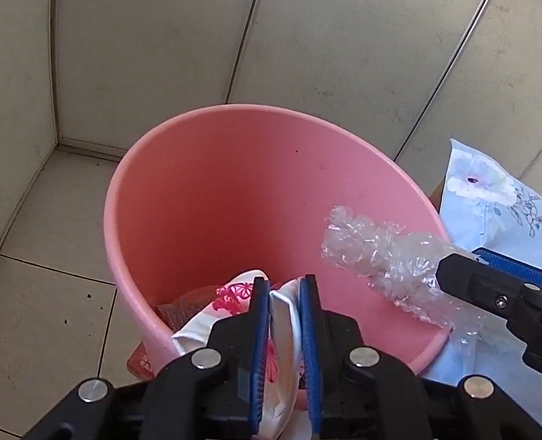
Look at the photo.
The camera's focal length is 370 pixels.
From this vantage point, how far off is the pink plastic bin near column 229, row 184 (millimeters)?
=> 312 mm
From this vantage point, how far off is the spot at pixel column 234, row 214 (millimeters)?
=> 337 mm
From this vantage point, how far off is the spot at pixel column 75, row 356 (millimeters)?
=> 543 mm
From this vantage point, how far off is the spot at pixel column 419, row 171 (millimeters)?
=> 841 mm
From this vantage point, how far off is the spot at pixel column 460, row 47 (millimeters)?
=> 591 mm
